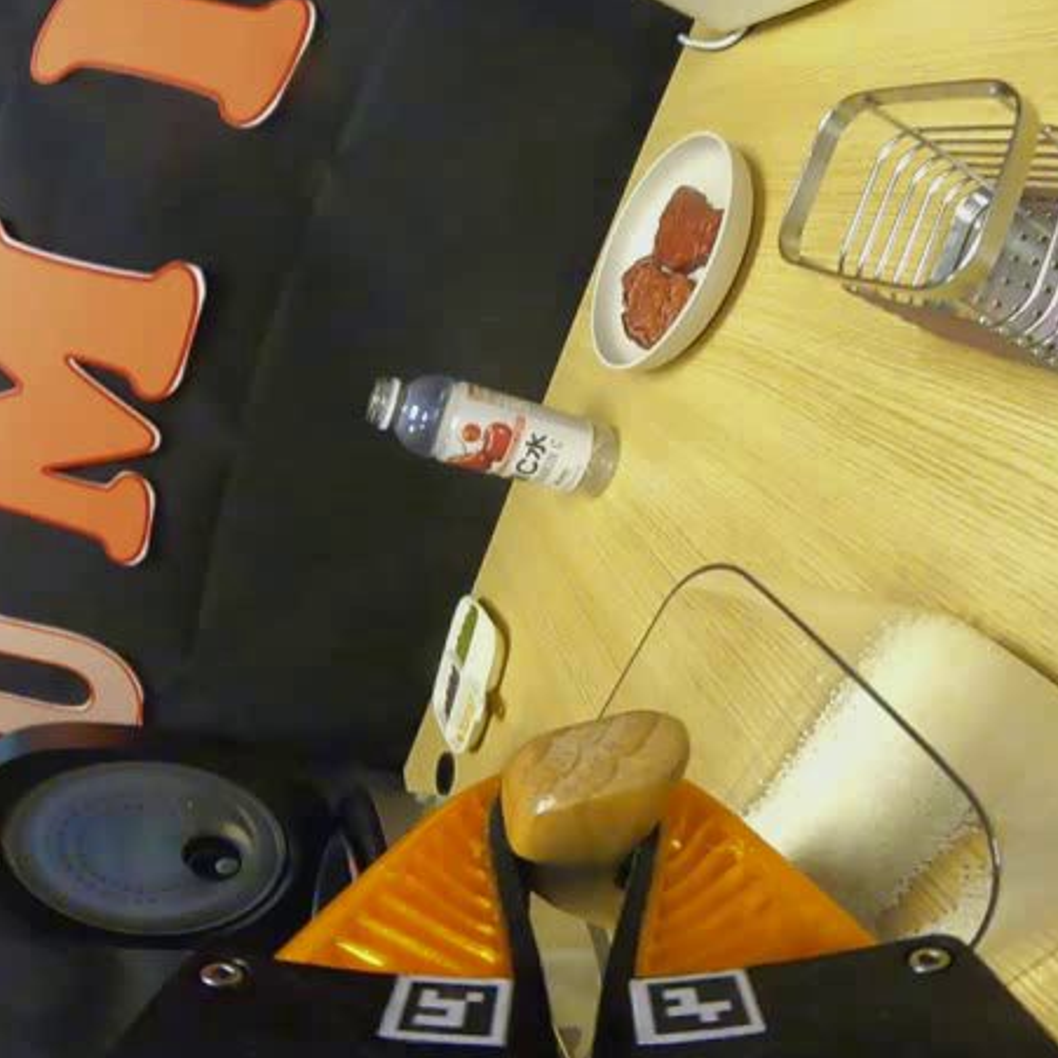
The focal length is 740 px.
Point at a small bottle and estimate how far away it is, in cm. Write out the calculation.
Pixel: (468, 425)
Edges: (372, 398), (613, 469)
Span in pixels = √((613 - 372)² + (469 - 398)²) = 251 px
Physical span ≈ 18.7 cm
Depth = focal length × physical span / span in pixels = 740 × 18.7 / 251 = 55.1 cm
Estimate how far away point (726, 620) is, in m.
0.413
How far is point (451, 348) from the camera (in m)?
0.753
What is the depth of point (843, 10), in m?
0.420
